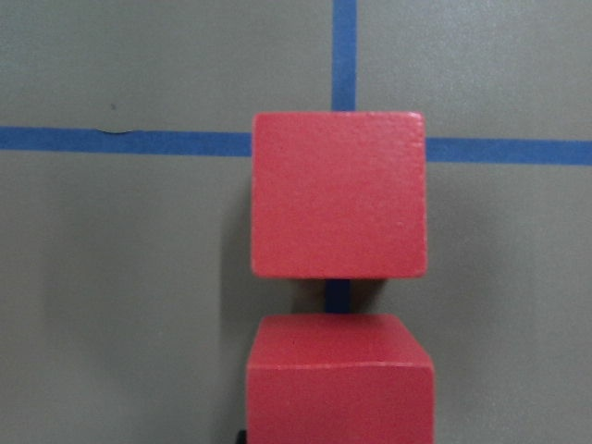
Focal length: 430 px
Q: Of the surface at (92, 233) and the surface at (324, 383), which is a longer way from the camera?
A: The surface at (92, 233).
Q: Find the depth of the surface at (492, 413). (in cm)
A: 16.7 cm.
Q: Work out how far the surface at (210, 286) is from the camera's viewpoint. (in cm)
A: 17.6 cm.
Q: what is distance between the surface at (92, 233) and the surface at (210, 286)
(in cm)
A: 5.5 cm.
